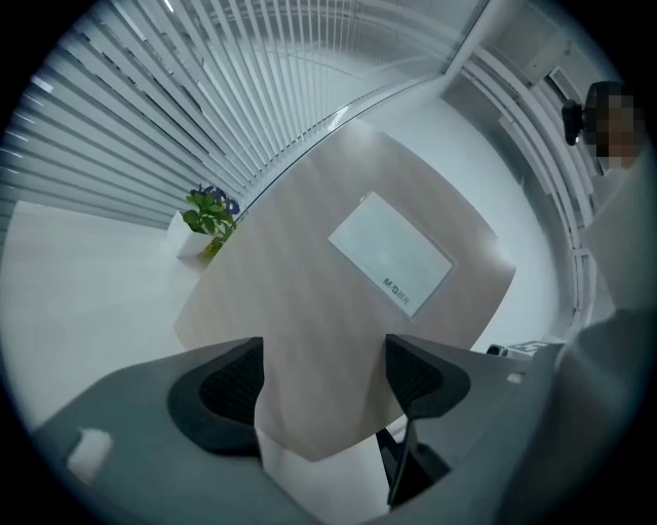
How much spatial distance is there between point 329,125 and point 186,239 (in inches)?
21.92

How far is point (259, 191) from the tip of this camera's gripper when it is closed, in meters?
0.493

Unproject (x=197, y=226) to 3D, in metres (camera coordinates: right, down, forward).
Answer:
(-0.233, -0.063, 0.224)

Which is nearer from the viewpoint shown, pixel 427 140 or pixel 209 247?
pixel 209 247

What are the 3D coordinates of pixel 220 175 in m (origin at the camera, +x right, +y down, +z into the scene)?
(-0.269, -0.212, 0.310)

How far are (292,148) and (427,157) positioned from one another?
795 millimetres

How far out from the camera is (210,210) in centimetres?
22.8

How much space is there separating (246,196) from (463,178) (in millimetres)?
1197

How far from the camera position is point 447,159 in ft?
2.386

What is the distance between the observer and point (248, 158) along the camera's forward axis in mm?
346

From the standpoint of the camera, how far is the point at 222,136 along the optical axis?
234 mm

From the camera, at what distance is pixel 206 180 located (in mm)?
285

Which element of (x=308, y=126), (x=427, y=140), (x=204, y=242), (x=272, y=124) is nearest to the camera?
(x=204, y=242)

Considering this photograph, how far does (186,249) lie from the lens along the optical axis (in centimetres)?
22.6

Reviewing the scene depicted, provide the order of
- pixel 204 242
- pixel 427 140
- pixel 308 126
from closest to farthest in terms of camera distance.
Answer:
pixel 204 242 < pixel 308 126 < pixel 427 140

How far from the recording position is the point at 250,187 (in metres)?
0.443

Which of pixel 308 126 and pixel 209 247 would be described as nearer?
pixel 209 247

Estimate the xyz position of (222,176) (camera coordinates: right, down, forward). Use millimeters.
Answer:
(-269, -214, 318)

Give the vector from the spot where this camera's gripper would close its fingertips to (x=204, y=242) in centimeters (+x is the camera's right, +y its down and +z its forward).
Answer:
(-25.6, -9.1, 15.0)

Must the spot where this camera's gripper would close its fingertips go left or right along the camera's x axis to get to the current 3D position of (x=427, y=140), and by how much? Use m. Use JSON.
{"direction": "right", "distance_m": 0.601}

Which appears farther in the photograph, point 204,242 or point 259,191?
point 259,191

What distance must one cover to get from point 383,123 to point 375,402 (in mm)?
1018

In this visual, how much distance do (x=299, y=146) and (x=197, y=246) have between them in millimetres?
435

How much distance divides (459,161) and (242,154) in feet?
3.982

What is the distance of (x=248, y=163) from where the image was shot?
36.0 cm

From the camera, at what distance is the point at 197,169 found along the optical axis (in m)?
0.243
